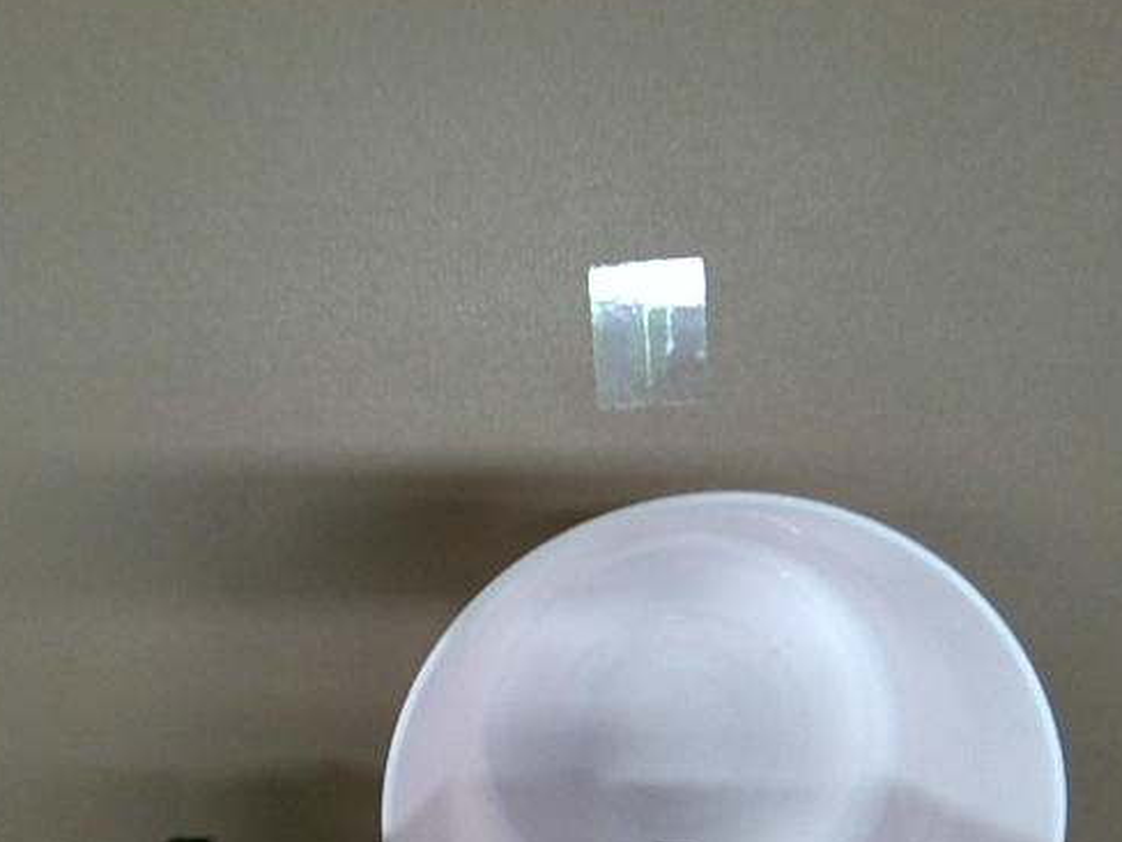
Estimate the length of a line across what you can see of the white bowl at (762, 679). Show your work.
Real size ≈ 12.0 cm
Edges: (386, 841), (1048, 705)
Size in pixels = √((1048 - 386)² + (841 - 705)²) = 676 px
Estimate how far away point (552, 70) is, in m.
0.18
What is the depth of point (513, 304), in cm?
18.9
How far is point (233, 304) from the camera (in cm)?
19.1
